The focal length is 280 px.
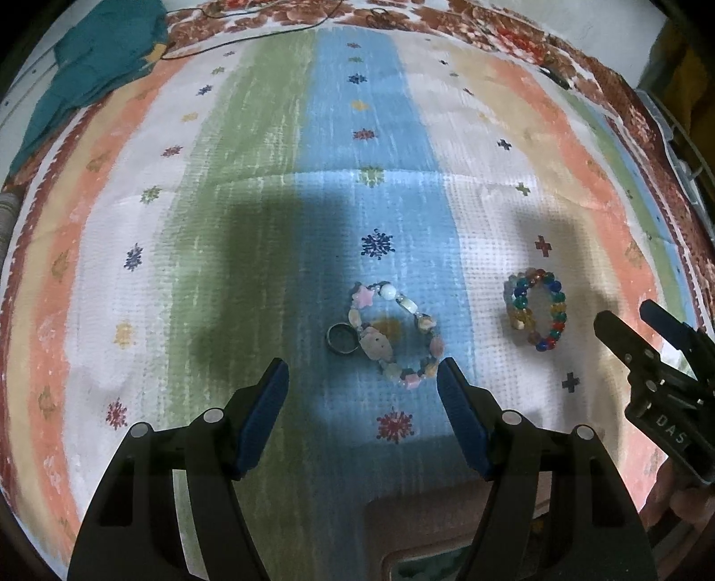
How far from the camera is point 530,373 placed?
0.161m

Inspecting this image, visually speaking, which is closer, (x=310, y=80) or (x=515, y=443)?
(x=515, y=443)

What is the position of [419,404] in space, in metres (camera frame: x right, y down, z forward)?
(0.034, 0.065, 0.151)

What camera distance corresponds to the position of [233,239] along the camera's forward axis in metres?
0.170

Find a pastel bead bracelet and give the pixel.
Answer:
[396, 333]

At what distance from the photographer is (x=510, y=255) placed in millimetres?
186

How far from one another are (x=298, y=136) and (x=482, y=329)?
8.41 inches

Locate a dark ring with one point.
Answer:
[341, 339]

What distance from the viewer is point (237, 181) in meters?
0.186

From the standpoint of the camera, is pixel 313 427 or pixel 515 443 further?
pixel 313 427

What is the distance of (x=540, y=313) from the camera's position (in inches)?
6.88

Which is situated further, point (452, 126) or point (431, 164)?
point (452, 126)

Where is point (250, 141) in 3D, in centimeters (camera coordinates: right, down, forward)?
(-9.8, -13.5, 20.1)

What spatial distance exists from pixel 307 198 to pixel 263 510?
208 millimetres

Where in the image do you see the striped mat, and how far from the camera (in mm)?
(250, 188), 185 mm

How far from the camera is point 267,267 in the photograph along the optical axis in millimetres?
167

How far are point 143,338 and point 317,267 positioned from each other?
0.132 m

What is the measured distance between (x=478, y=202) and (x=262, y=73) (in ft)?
0.973

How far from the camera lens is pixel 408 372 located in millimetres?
157

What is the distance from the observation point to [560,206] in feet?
0.688
